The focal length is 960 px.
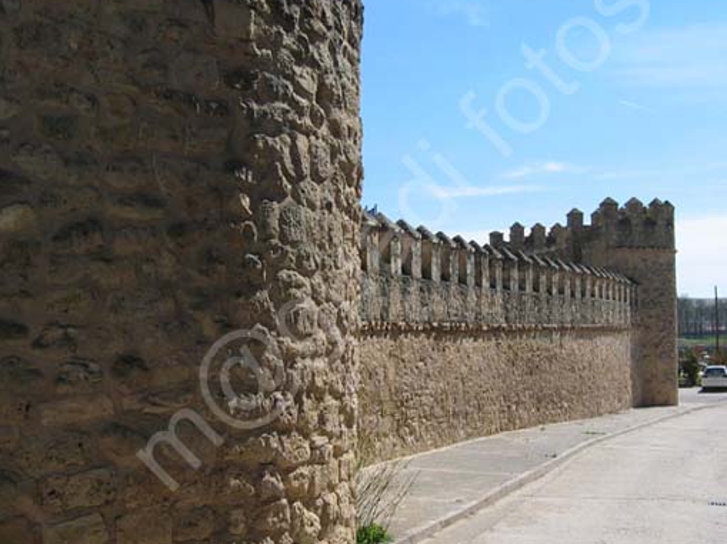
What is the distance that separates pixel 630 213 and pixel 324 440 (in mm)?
24128

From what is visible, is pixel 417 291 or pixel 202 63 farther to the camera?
pixel 417 291

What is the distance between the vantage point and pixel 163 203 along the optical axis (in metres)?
4.82

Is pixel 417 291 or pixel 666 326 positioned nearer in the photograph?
pixel 417 291

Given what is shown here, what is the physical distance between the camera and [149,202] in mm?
4786

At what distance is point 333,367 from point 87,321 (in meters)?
1.75

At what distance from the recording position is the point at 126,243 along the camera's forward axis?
4.71 metres

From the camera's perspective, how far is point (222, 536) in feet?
16.1

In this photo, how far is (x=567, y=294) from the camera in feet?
69.3

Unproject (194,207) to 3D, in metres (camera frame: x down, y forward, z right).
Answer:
(-0.33, 4.91, -0.86)

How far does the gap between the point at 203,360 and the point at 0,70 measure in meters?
1.69

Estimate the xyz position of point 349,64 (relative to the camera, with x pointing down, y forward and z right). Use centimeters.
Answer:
(-133, 616, -9)

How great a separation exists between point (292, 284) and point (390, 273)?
22.8 ft

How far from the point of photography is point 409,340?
13.0 metres

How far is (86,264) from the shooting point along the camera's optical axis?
15.1ft

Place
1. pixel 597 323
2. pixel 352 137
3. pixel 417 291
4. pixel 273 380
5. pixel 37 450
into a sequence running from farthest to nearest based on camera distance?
pixel 597 323, pixel 417 291, pixel 352 137, pixel 273 380, pixel 37 450

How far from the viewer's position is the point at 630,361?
27.3 metres

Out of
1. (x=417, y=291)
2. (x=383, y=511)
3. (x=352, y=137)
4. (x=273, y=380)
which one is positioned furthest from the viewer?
(x=417, y=291)

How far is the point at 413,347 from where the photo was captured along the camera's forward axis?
13172mm

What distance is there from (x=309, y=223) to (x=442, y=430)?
9.20 meters

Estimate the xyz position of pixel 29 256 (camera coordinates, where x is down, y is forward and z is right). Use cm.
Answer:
(-7, 450, -155)

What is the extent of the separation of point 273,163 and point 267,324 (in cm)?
87

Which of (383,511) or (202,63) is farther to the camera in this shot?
(383,511)
